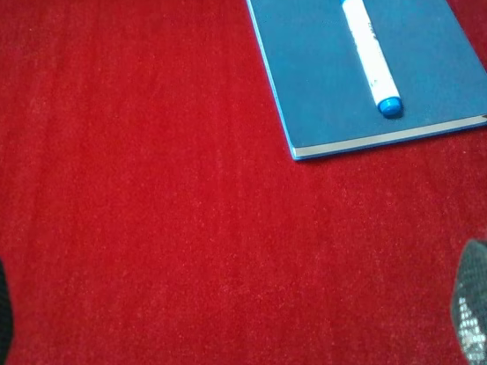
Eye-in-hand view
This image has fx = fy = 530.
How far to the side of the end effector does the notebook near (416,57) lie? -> right: 15.4cm
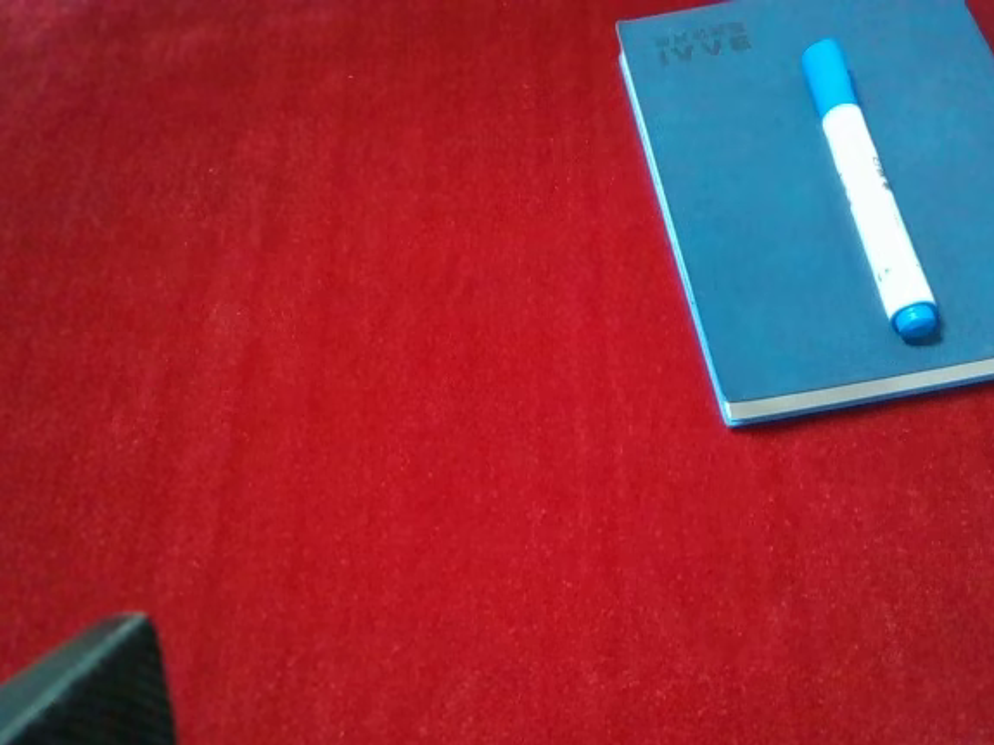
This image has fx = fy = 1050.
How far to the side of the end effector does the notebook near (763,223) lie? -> right: 7.7cm
